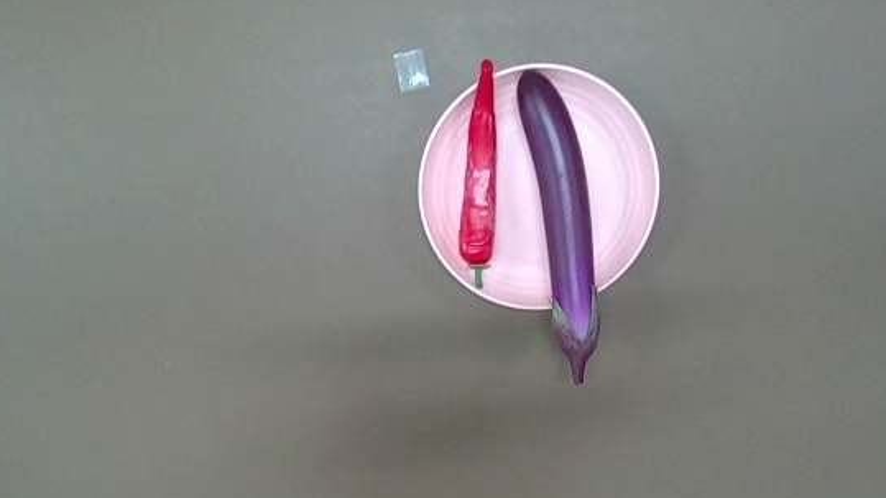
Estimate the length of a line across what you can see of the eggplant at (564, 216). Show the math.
Real size ~ 23.1 cm
Endpoints: (541, 72), (587, 359)
Size in pixels = sqrt((587 - 541)**2 + (359 - 72)**2) = 291 px
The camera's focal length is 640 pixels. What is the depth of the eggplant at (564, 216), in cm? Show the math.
Distance from the camera = focal length * real size / size in pixels = 640 * 23.1 / 291 = 50.8 cm
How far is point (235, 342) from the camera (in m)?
0.59
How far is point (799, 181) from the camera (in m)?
0.54
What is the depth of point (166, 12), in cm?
52.6
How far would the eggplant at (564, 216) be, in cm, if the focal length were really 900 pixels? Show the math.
Distance from the camera = focal length * real size / size in pixels = 900 * 23.1 / 291 = 71.4 cm
